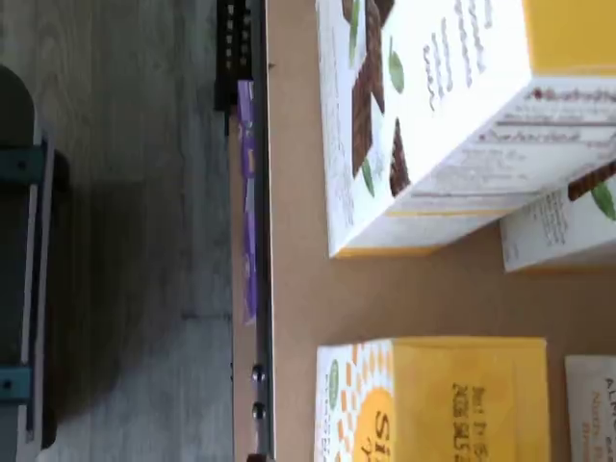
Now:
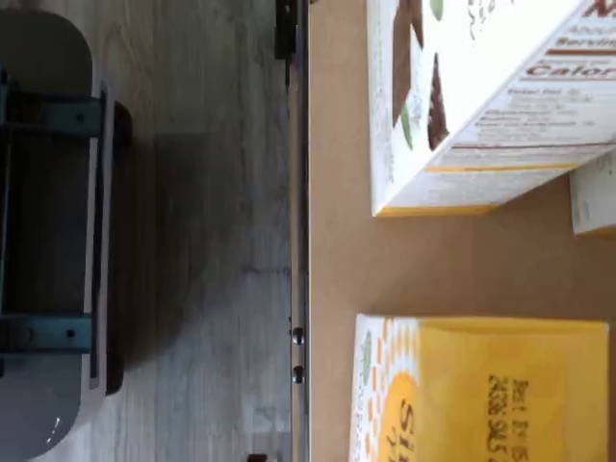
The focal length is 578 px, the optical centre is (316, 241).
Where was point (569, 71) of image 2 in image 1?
[510, 137]
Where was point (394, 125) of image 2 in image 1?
[354, 176]
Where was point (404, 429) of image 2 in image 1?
[380, 437]
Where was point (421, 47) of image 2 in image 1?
[382, 112]
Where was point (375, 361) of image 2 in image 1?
[345, 385]
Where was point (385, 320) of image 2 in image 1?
[354, 346]
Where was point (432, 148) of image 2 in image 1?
[394, 196]
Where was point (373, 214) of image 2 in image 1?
[331, 255]
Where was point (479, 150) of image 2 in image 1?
[432, 198]
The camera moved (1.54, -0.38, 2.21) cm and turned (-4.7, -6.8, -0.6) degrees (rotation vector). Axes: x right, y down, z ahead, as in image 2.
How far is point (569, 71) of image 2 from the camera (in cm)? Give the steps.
Same point in image 1: (510, 137)
Lens distortion: small
Corrected for the turn = (510, 137) rotated by (4.7, 6.8, 0.6) degrees = (596, 83)
Parallax in x = 596 - 569 = 27 px
Pixels from centre = 596 - 316 = 280 px
Depth = (focal length × move right - pixels from centre × move ahead) / parallax = (578 × 1.54 - 280 × 2.21) / 27 = (890.12 - 618.8) / 27 = 271.32 / 27 = 10.0 cm
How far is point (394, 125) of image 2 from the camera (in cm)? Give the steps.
Same point in image 1: (354, 176)
Lens distortion: small
Corrected for the turn = (354, 176) rotated by (4.7, 6.8, 0.6) degrees = (426, 127)
Parallax in x = 426 - 394 = 32 px
Pixels from centre = 426 - 316 = 110 px
Depth = (focal length × move right - pixels from centre × move ahead) / parallax = (578 × 1.54 - 110 × 2.21) / 32 = (890.12 - 243.1) / 32 = 647.02 / 32 = 20.2 cm
